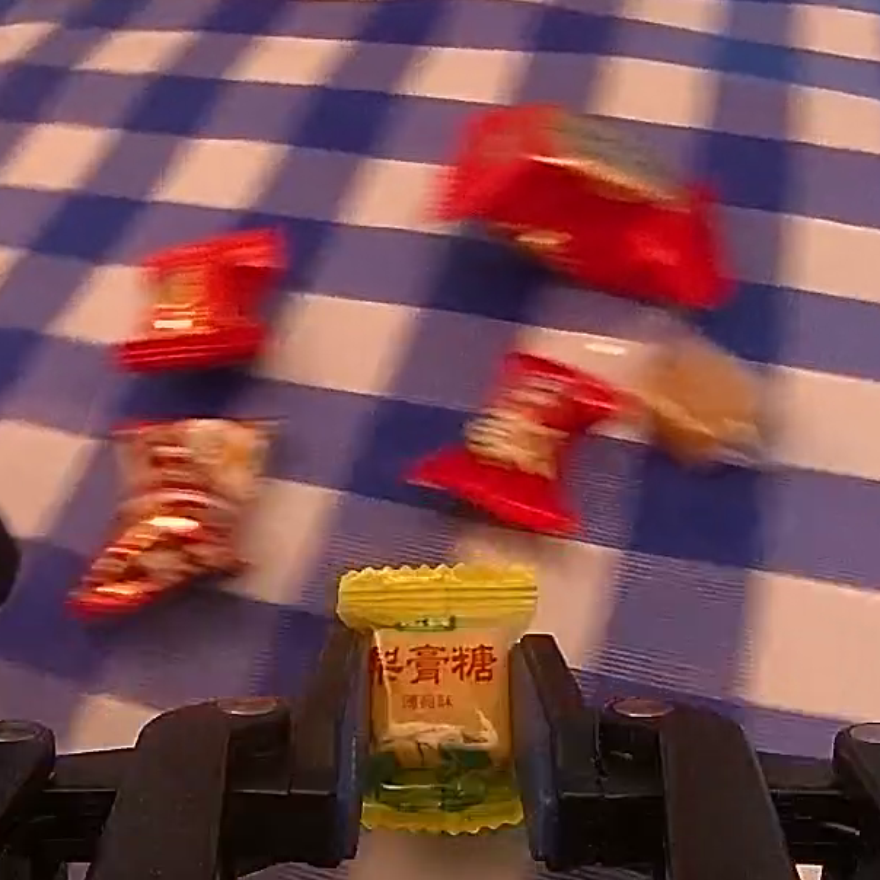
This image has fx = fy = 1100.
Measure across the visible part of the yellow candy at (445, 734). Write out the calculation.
Physical size ≈ 3.6 cm
Edges: (435, 565), (451, 834)
Size in the image = √((451 − 435)² + (834 − 565)²) = 269 px
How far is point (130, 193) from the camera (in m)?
0.286
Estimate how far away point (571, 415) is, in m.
0.205
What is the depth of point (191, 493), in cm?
19.8
